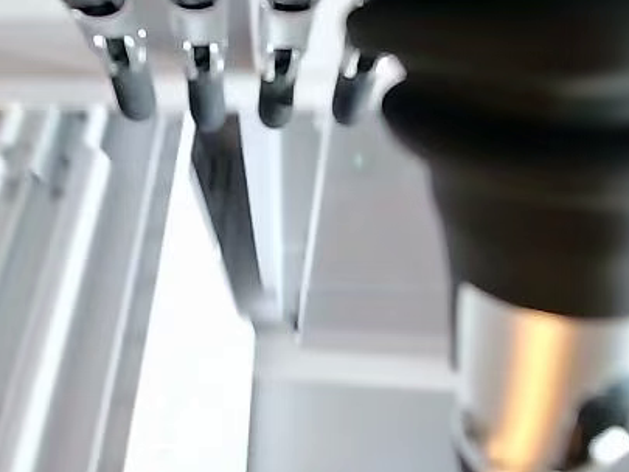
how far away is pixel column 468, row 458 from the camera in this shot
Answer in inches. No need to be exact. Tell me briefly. 4 in, roughly.
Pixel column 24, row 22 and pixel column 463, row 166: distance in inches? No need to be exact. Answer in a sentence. The distance is about 8 in.
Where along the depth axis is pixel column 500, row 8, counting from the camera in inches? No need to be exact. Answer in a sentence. I'd estimate 2 in.
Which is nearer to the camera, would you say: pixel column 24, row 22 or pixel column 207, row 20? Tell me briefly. Pixel column 207, row 20, by the look of it.
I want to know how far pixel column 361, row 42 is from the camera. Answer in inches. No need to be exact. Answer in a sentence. That's 3 in.
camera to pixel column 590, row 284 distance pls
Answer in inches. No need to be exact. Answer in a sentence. I'd estimate 3 in.
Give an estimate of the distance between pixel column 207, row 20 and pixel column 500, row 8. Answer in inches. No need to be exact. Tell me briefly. Around 4 in, point to point.
